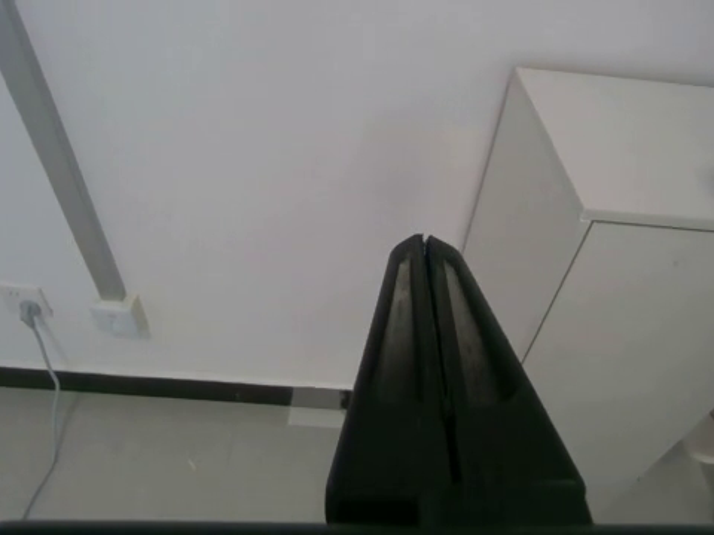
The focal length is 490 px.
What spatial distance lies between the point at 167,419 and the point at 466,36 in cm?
74.4

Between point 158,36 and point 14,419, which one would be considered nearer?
point 158,36

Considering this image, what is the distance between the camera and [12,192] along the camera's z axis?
1.926 ft

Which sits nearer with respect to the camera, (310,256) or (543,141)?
(543,141)

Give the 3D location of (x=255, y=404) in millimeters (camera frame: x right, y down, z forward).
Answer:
(-178, 241, 860)

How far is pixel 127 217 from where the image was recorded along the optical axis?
0.600 metres

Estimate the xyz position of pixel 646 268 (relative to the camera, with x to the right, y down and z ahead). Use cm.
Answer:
(18.5, 0.0, 29.9)

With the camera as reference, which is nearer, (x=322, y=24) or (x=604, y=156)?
(x=604, y=156)

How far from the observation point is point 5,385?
2.823 ft

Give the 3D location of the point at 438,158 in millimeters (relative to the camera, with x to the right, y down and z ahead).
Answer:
(88, -118, 523)

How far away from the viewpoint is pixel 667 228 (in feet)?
0.917

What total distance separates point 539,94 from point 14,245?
651 millimetres

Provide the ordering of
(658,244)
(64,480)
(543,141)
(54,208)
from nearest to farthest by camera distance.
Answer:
(658,244)
(543,141)
(54,208)
(64,480)

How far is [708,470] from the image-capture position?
0.688m

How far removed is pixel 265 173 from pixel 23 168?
0.892 ft

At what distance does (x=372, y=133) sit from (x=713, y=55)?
1.096 ft

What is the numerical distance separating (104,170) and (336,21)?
12.11 inches

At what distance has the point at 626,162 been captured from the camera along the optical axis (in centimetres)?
32.0

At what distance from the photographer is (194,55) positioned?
18.34 inches

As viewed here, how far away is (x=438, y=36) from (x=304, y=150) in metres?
0.178

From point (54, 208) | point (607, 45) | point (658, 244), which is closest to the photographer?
point (658, 244)

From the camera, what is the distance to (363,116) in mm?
498

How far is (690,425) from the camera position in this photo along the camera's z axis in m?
0.453
